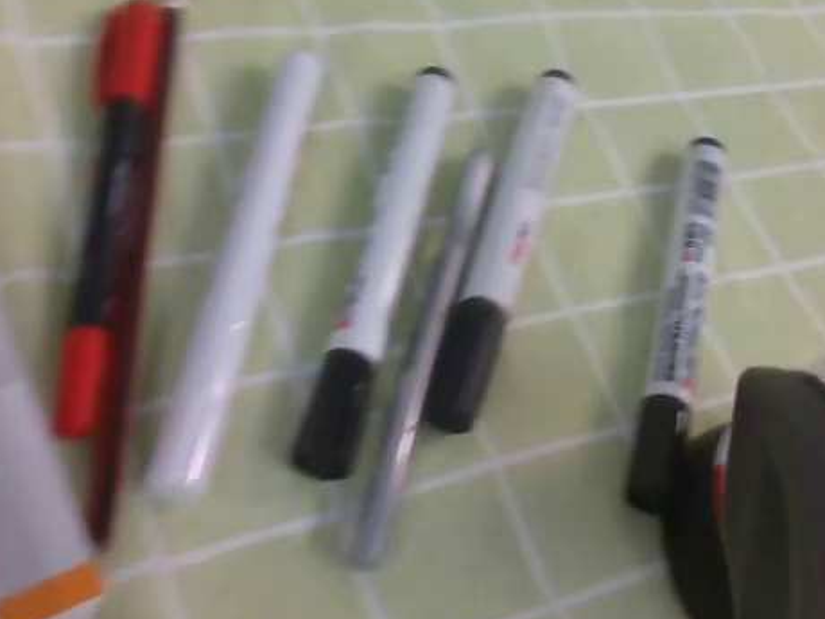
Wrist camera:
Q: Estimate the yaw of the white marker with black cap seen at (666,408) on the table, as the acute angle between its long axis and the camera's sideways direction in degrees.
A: 73
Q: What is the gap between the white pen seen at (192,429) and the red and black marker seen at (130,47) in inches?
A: 0.6
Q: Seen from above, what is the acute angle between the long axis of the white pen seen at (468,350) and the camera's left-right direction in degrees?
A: 72
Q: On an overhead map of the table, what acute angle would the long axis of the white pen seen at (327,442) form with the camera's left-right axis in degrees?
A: 77
